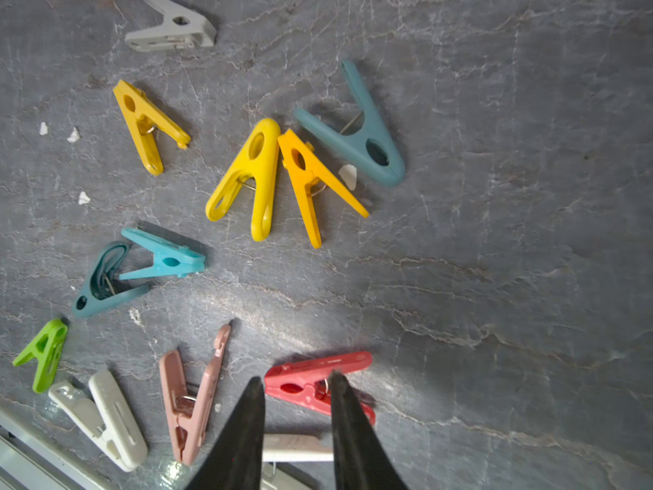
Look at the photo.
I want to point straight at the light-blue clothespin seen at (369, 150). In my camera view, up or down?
up
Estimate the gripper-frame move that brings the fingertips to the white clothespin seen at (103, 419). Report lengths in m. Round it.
left by 0.13 metres / down by 0.10 metres / forward by 0.05 metres
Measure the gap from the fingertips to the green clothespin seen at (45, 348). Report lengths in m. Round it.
0.20 metres
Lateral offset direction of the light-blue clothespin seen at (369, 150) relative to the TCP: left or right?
right
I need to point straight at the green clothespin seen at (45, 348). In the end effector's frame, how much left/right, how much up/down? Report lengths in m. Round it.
left by 0.17 metres / down by 0.06 metres
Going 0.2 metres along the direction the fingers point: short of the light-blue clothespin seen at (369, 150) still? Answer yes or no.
no
